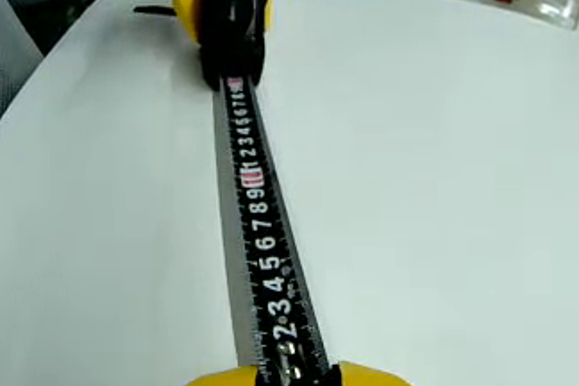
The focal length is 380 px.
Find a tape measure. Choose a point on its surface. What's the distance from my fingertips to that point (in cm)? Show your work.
Where the fingertips would meet: pixel (312, 346), depth ≈ 12.5 cm
Tape measure: pixel (265, 272), depth ≈ 15.0 cm
Ahead = object depth − fingertip depth = 15.0 − 12.5 = 2.5 cm
Right of the fingertips ≈ -1.9 cm
Down from the fingertips ≈ -2.1 cm
Straight-line distance = √(ahead² + right² + down²) = √(2.5² + (-1.9)² + (-2.1)²) = 3.8 cm
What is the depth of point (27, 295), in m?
0.13
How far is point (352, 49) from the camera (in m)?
0.36
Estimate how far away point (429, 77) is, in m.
0.33
